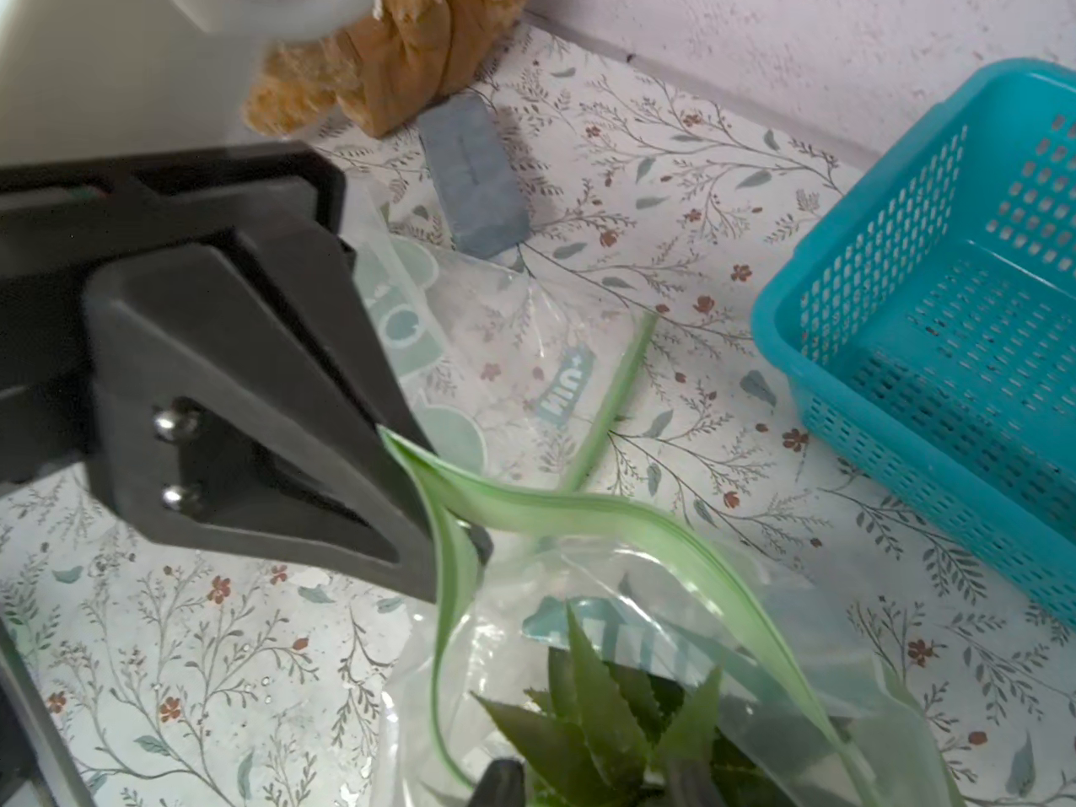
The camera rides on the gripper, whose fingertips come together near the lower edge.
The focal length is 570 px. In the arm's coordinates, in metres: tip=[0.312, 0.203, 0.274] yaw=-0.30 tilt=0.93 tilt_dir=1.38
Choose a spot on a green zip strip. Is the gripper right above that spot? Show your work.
Green zip strip: pixel (458, 495)
Where the gripper would land: (665, 778)
Error right in the image ≈ -0.029 m
Error up in the image ≈ 0.051 m
Image right, in the arm's axes = (cos(yaw), sin(yaw)) = (cos(-0.30), sin(-0.30)) = (0.955, -0.296)
Image up, in the arm's axes = (-sin(yaw), cos(yaw)) = (0.296, 0.955)
Move = error right × image right + error up × image up = -0.029 × (0.955, -0.296) + 0.051 × (0.296, 0.955) = (-0.013, 0.057) m
New position = tip + move = (0.312, 0.203) + (-0.013, 0.057) = (0.299, 0.260) m
Distance to move = √((-0.013)² + 0.057²) = 0.058 m
Lined up (within 0.02 m)? 0.058 ≥ 0.02, so no
